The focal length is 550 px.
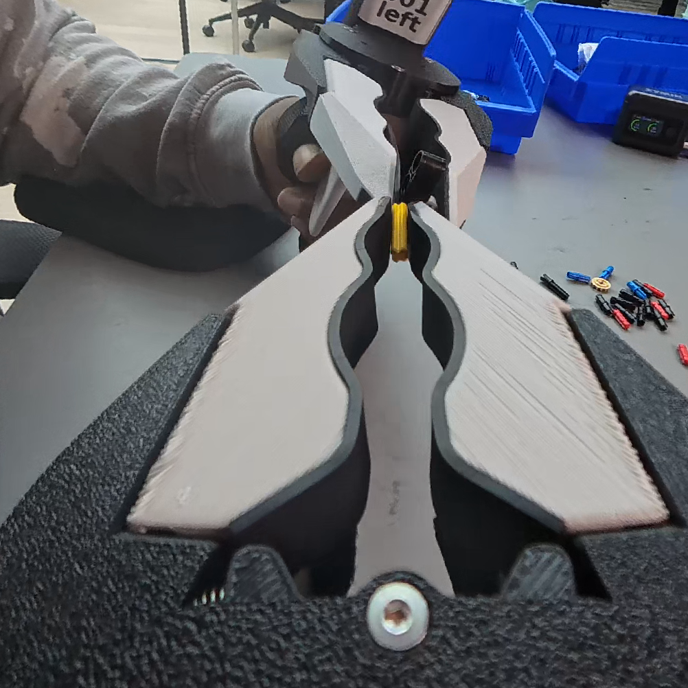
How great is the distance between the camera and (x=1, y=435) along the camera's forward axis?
0.258m

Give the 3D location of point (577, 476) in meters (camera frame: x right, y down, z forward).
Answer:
(0.030, 0.016, 0.069)

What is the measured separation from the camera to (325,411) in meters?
0.080

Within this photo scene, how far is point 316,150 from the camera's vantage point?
22.3 cm

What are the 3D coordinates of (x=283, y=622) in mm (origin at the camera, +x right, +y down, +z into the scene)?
(-5, 25, 57)

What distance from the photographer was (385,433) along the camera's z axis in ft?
0.869

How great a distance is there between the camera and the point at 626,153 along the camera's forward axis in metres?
0.549

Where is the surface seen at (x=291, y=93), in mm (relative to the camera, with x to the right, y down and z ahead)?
(-57, -299, 621)

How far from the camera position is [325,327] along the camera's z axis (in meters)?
0.093

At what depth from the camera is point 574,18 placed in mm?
693

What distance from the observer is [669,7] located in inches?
108.55

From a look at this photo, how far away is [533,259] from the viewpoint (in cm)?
38.1
